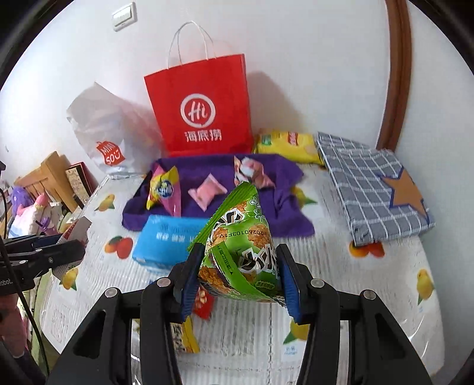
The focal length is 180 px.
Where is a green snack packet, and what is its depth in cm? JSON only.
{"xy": [239, 268], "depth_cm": 8.5}
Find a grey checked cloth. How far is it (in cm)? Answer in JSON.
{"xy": [358, 169], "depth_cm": 39.1}
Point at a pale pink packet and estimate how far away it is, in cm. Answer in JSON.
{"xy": [203, 195], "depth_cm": 36.2}
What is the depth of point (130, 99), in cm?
44.4
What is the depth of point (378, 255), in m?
0.249
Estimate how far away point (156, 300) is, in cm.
6.3
